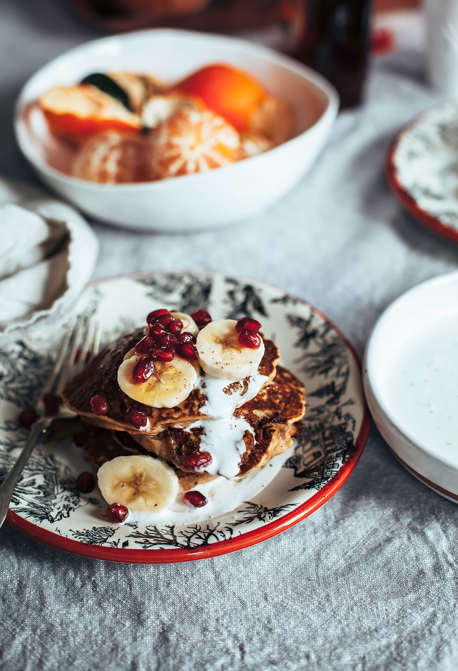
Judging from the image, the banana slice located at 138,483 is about 3.5 cm long.
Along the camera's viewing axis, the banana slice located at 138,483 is 33.6 cm out.
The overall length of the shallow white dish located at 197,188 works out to 19.1 cm.
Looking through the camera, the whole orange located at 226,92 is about 52.2 cm away.
